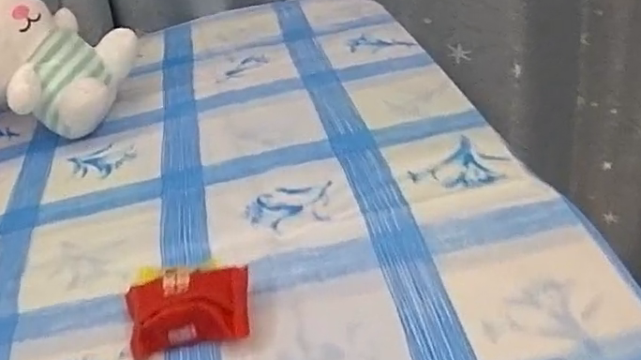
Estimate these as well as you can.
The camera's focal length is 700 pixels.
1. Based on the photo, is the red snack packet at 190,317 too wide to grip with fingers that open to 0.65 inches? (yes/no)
Yes.
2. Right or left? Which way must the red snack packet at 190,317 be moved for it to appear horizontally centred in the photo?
Right.
